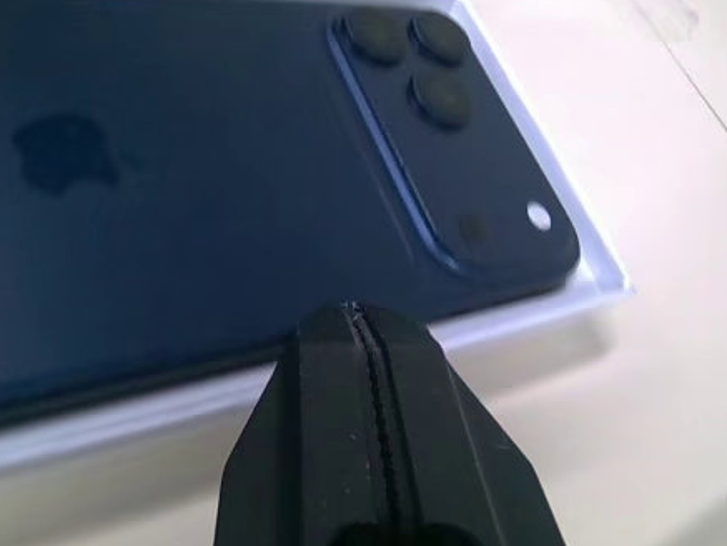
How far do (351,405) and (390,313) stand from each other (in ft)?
0.074

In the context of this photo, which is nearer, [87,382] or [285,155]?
[87,382]

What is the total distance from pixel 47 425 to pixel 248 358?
2.9cm

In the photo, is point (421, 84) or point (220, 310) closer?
point (220, 310)

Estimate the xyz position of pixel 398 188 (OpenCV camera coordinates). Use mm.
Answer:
(6, -16, 125)

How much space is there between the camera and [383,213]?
0.396 ft

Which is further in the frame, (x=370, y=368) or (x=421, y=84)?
(x=421, y=84)

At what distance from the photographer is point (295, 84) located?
4.98 inches

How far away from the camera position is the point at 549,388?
15.1 centimetres

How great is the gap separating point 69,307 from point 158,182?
26mm

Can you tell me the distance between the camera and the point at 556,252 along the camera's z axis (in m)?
0.136

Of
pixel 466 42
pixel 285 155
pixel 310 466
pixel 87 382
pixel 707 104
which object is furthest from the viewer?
pixel 707 104

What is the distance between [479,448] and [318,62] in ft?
0.296

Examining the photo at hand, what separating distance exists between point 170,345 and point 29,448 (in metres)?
0.022

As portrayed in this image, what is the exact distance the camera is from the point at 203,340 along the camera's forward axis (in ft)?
0.297

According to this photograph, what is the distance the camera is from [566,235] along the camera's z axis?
5.48 inches

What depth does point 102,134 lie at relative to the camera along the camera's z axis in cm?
10.1

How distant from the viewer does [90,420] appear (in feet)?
0.273

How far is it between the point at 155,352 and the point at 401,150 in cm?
6.5

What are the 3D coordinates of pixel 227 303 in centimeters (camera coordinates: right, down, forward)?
(-2.0, 0.5, 9.5)

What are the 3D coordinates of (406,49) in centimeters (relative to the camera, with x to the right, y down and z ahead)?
(0.9, -4.9, 14.5)

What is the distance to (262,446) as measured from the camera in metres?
0.068

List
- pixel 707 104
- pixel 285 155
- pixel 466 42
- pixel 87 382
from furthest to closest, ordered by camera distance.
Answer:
pixel 707 104
pixel 466 42
pixel 285 155
pixel 87 382
